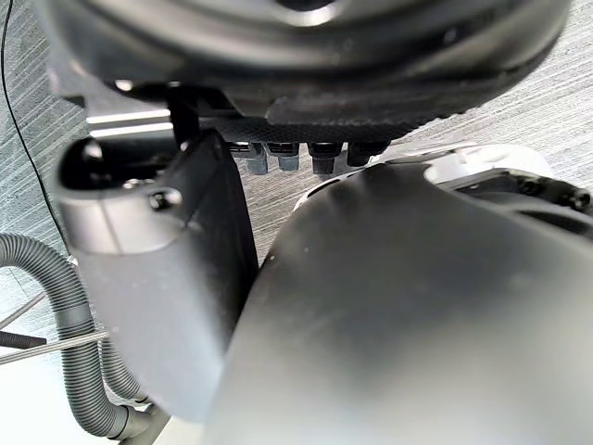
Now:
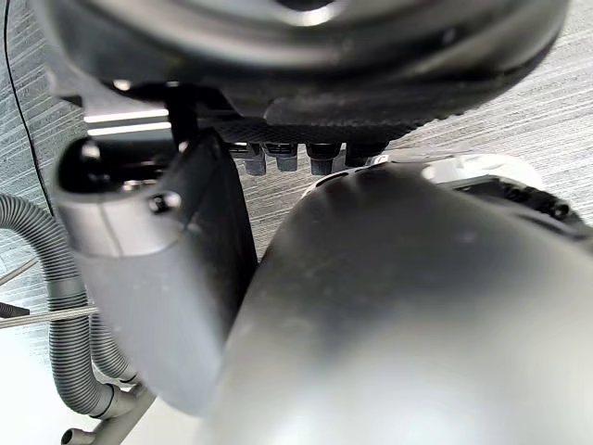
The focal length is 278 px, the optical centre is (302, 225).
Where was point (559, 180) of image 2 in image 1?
[560, 159]
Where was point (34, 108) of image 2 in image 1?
[38, 144]
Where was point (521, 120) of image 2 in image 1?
[513, 103]
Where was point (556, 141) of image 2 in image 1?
[553, 120]
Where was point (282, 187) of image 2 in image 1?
[279, 196]
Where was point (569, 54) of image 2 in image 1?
hidden
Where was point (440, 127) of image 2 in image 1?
hidden
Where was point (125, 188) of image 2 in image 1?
on the gripper
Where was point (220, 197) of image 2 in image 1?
on the gripper
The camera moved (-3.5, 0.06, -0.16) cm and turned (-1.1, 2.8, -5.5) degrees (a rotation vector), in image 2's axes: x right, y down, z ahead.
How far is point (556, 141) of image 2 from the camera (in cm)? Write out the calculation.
Same point in image 1: (553, 120)
Lens distortion: small
With the camera's turn undone = (553, 120) rotated by (1.1, -2.8, 5.5) degrees = (540, 142)
Shift in x = 540 - 556 = -16 px
Pixels from centre = 540 - 302 = 238 px
Depth = (focal length * move right - pixels from centre * move ahead) / shift = (278 * (-3.5) - 238 * (-0.16)) / (-16) = (-973 - (-38.08)) / (-16) = -934.92 / (-16) = 58.4 cm
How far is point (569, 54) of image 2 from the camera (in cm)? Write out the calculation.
Same point in image 1: hidden, so can't triangulate
Depth ~ 53.0 cm
